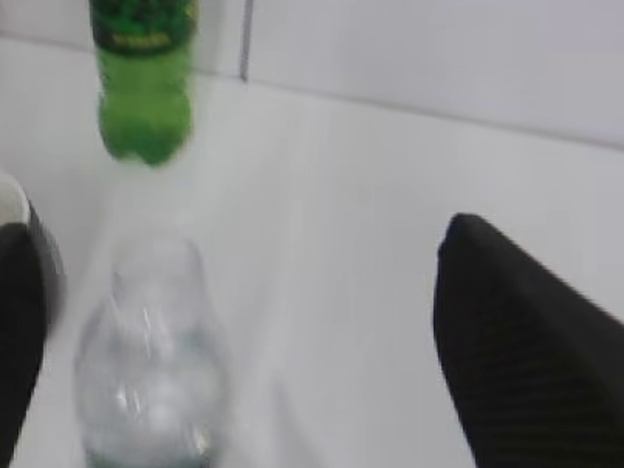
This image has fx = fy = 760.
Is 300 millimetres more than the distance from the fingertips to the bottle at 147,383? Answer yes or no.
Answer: yes
